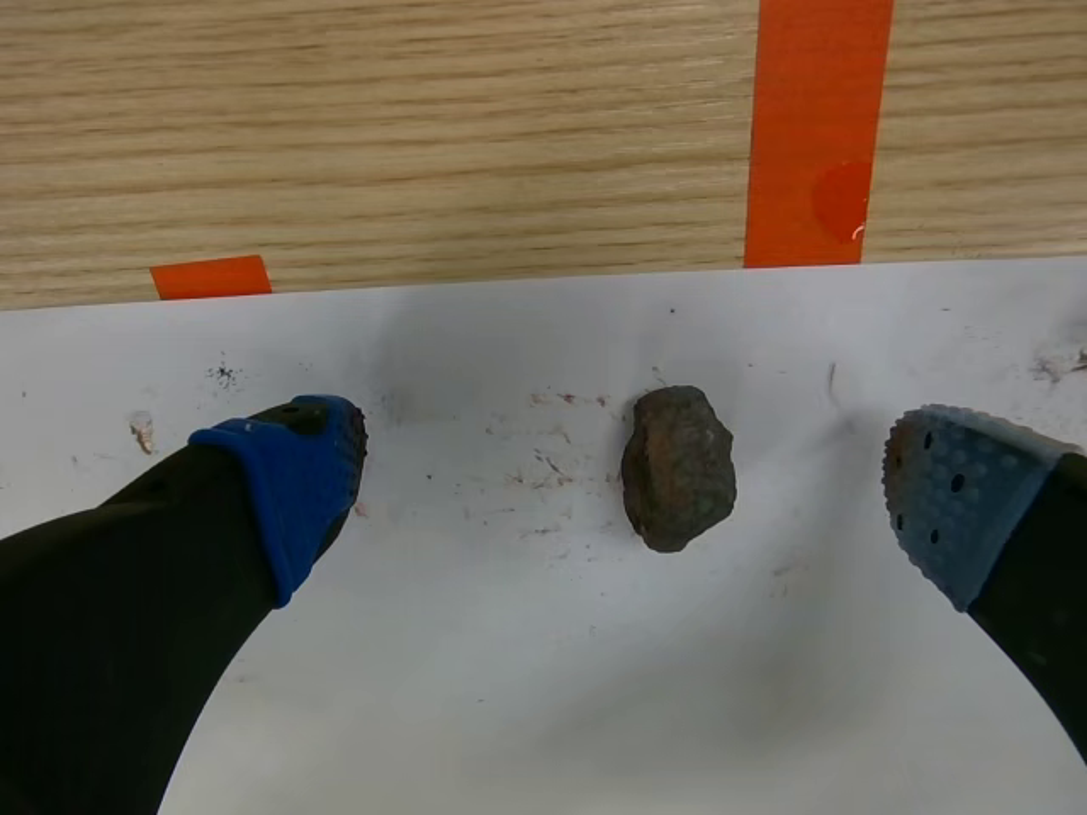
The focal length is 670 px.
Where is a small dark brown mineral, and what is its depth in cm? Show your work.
Position in the image: (680, 467)
Edge pixels: (671, 386), (683, 547)
Span in pixels = √((683 - 671)² + (547 - 386)²) = 161 px
Physical span ≈ 3.0 cm
Distance from the camera = focal length × physical span / span in pixels = 670 × 3.0 / 161 = 12.5 cm
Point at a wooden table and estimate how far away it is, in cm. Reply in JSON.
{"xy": [342, 138], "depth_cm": 11.1}
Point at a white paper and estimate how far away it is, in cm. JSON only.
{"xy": [512, 681], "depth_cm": 15.6}
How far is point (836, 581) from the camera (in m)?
0.15
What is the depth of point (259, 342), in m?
0.12
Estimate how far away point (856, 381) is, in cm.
12.9
